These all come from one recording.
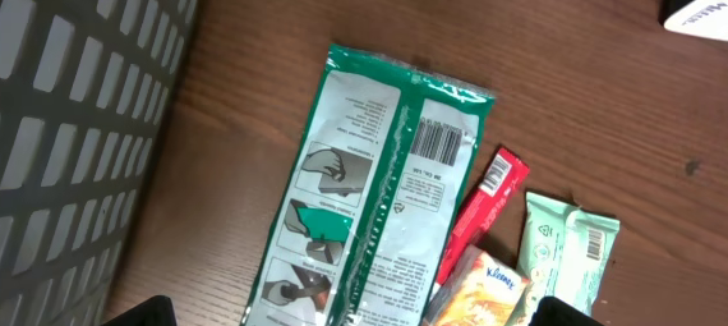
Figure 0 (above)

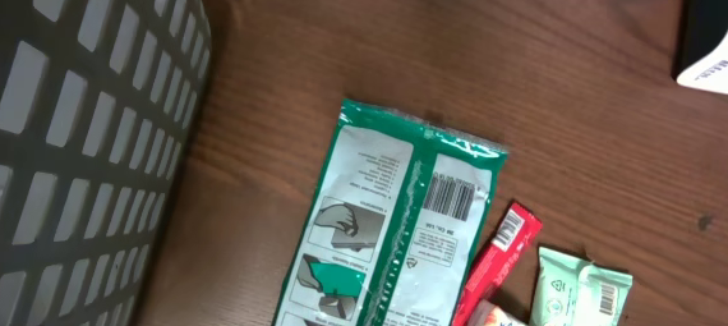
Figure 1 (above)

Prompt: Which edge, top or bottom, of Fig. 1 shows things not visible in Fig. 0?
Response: top

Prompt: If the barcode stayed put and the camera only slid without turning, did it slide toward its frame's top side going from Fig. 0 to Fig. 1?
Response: yes

